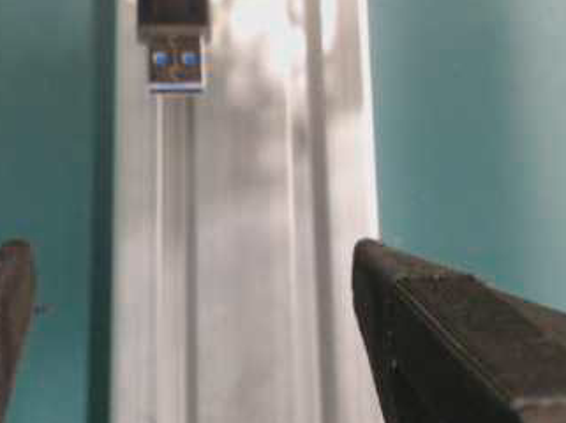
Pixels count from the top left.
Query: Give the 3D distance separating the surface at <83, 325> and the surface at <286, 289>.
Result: 5.3 cm
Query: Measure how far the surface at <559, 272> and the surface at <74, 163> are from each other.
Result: 12.4 cm
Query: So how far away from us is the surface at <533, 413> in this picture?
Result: 8.6 cm
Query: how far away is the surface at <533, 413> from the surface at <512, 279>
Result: 19.5 cm
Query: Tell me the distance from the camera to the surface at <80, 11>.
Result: 30.0 cm
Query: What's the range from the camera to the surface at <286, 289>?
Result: 26.0 cm
